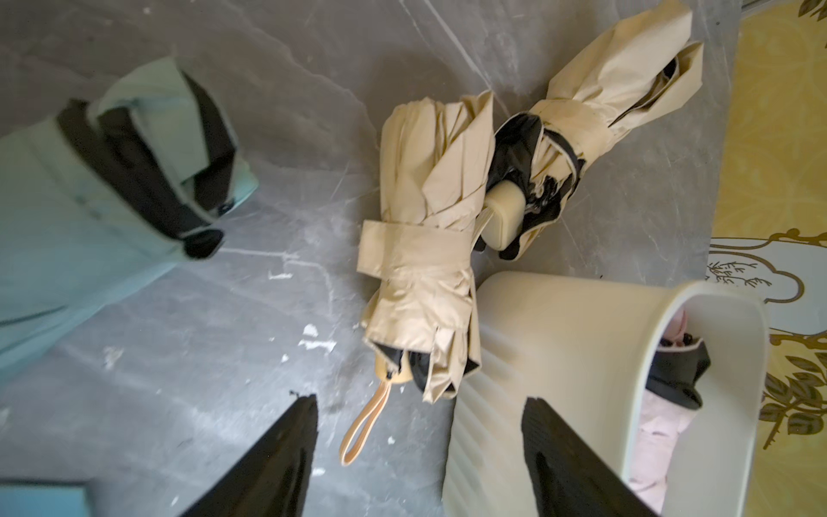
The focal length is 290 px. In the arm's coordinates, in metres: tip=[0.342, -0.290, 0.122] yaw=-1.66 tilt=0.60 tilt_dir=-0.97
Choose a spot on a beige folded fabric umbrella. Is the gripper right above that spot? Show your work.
Beige folded fabric umbrella: at (425, 250)
Going straight down, the gripper lands at: (336, 314)
Offset right in the picture ≈ 0.038 m
Offset up in the picture ≈ 0.044 m
Picture right, in the arm's axes = (cos(yaw), sin(yaw)) = (cos(-1.66), sin(-1.66)) = (-0.089, -0.996)
Picture up, in the arm's axes = (-sin(yaw), cos(yaw)) = (0.996, -0.089)
Move = offset right × picture right + offset up × picture up = 0.038 × (-0.089, -0.996) + 0.044 × (0.996, -0.089) = (0.040, -0.042) m
Target = tip + move = (0.342, -0.290) + (0.040, -0.042) = (0.382, -0.332) m
Length of the move = √(0.040² + (-0.042)²) = 0.058 m
Lined up (within 0.02 m)? 0.058 ≥ 0.02, so no
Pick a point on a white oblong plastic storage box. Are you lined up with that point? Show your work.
White oblong plastic storage box: at (558, 336)
Going straight down, the gripper lands at: (336, 314)
Offset right in the picture ≈ 0.108 m
Offset up in the picture ≈ -0.003 m
Picture right, in the arm's axes = (cos(yaw), sin(yaw)) = (cos(-1.66), sin(-1.66)) = (-0.089, -0.996)
Picture up, in the arm's axes = (-sin(yaw), cos(yaw)) = (0.996, -0.089)
Move = offset right × picture right + offset up × picture up = 0.108 × (-0.089, -0.996) + (-0.003) × (0.996, -0.089) = (-0.013, -0.107) m
Target = tip + move = (0.342, -0.290) + (-0.013, -0.107) = (0.329, -0.397) m
Length of the move = √((-0.013)² + (-0.107)²) = 0.108 m
Lined up (within 0.02 m)? 0.108 ≥ 0.02, so no
